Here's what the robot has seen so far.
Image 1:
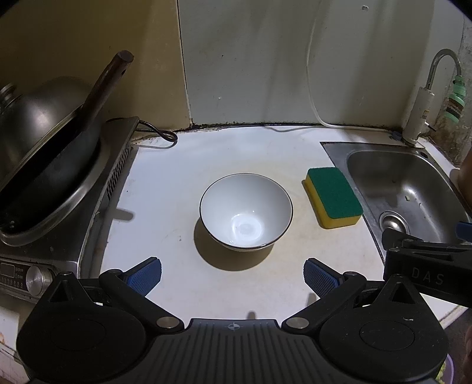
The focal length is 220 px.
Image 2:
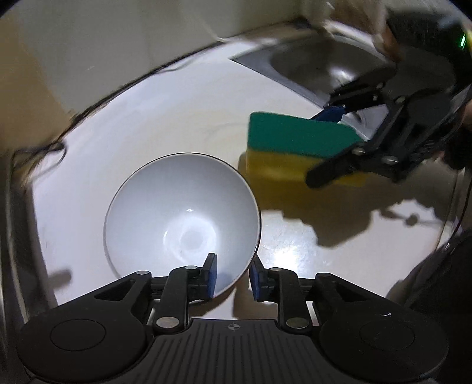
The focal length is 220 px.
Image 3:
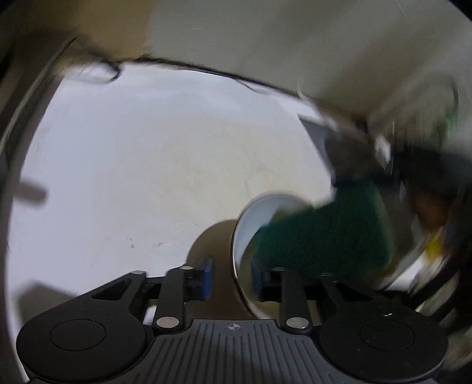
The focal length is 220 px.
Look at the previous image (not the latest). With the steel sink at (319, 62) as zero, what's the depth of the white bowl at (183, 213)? Around -0.29m.
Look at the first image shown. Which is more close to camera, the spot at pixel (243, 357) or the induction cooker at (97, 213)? The spot at pixel (243, 357).
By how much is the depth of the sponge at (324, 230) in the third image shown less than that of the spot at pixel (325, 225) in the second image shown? 0.06m.
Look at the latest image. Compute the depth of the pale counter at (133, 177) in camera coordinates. Around 0.20m.
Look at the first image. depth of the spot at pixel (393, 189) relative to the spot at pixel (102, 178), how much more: Around 0.25m.
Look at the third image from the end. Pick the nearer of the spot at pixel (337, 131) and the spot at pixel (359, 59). The spot at pixel (359, 59).
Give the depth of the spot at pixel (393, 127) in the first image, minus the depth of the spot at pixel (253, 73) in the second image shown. 0.19m.
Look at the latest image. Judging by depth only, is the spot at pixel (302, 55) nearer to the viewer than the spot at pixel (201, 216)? No.
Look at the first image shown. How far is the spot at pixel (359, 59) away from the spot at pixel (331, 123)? Around 0.19m.
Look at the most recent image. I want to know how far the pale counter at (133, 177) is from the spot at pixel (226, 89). Around 0.23m.
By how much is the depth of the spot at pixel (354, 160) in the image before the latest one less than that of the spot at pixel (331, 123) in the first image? 0.37m.
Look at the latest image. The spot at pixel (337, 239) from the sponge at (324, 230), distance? Around 0.01m.
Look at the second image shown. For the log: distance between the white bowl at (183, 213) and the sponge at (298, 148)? Around 0.11m.
